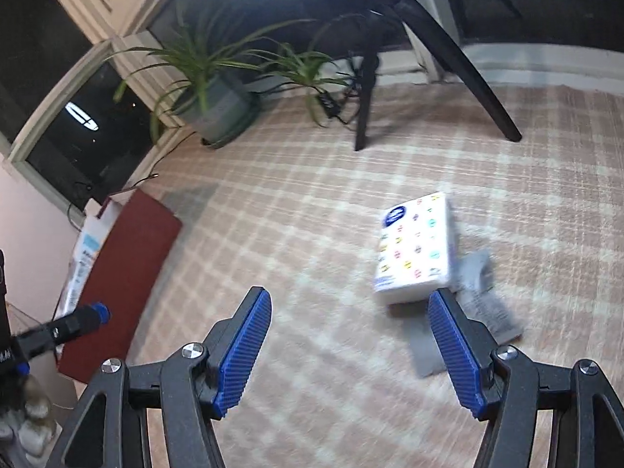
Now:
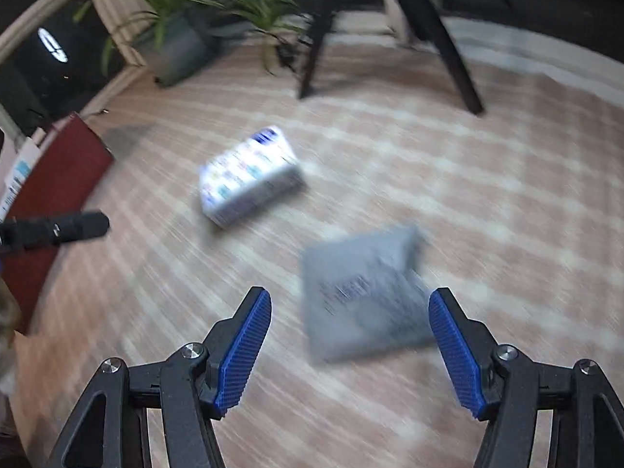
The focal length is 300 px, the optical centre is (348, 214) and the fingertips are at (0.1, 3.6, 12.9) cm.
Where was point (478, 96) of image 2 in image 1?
[513, 122]
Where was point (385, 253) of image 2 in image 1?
[467, 279]
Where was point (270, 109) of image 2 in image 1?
[331, 162]
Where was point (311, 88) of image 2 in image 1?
[366, 138]
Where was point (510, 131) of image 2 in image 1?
[544, 150]
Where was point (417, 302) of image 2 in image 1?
[495, 314]
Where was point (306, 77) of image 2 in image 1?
[360, 128]
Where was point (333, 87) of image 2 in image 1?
[385, 134]
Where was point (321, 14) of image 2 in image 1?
[364, 71]
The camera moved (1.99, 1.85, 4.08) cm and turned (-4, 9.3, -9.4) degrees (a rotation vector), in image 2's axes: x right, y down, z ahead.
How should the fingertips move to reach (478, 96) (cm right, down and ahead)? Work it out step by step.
Match in image 1: (513, 122)
Lens distortion: too large to triangulate
Estimated depth ≈ 21.2 cm
Right of the camera ≈ 10.6 cm
Down from the camera ≈ -9.6 cm
Offset = (right, down, depth) - fingertips = (10.6, -9.6, 21.2) - (0.1, 3.6, 12.9) = (10.5, -13.2, 8.3) cm
Would the fingertips close on that exact spot? no
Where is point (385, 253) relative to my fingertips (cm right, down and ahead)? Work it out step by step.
Match in image 1: (467, 279)
Lens distortion: too large to triangulate
Estimated depth ≈ 15.7 cm
Right of the camera = (x - centre x) * depth / focal length = (385 - 348) * 15.7 / 300 = 1.9 cm
Down from the camera = (y - centre y) * depth / focal length = (253 - 214) * 15.7 / 300 = 2.0 cm
Offset = (right, down, depth) - fingertips = (1.9, 2.0, 15.7) - (0.1, 3.6, 12.9) = (1.8, -1.6, 2.8) cm
Would the fingertips close on that exact spot? no
